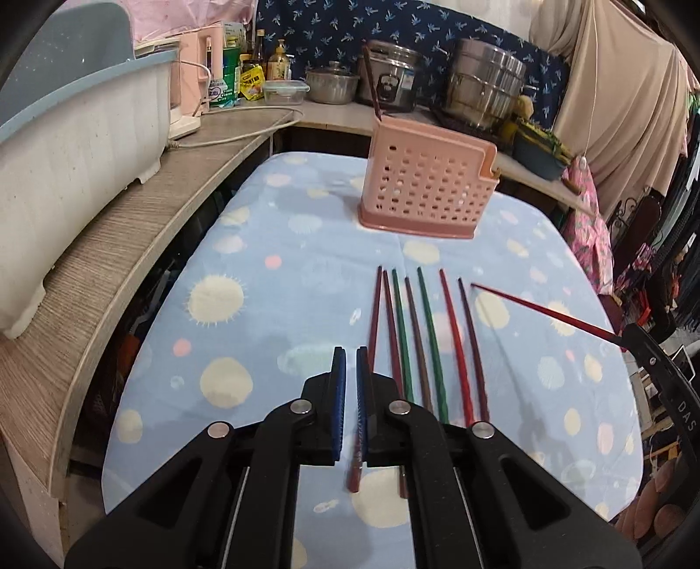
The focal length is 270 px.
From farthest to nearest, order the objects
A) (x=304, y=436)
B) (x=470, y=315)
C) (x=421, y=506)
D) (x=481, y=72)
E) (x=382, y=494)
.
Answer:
1. (x=481, y=72)
2. (x=470, y=315)
3. (x=382, y=494)
4. (x=304, y=436)
5. (x=421, y=506)

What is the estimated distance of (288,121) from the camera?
20.99 inches

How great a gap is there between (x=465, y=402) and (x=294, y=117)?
2.183 feet

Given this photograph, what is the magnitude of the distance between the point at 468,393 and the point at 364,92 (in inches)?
37.62

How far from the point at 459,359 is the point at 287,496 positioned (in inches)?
9.39

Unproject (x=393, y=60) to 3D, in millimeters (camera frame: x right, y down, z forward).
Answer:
(141, -749, 663)

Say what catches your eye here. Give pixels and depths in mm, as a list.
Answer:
- dark red chopstick (376, 316): 271 mm
- spotted blue cloth (271, 315): 253 mm

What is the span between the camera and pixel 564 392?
0.228 m

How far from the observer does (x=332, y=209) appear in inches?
15.18

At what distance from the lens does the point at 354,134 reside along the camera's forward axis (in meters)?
0.615

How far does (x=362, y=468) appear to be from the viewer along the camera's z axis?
173 millimetres

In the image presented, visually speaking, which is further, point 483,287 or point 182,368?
point 483,287

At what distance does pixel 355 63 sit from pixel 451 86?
480mm

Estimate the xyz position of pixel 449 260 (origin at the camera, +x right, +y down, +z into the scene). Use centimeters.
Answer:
(13.4, -3.2, 34.6)

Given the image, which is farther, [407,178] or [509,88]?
[509,88]

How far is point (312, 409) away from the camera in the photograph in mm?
75

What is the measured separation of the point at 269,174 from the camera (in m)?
0.437

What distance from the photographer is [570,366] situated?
9.98 inches
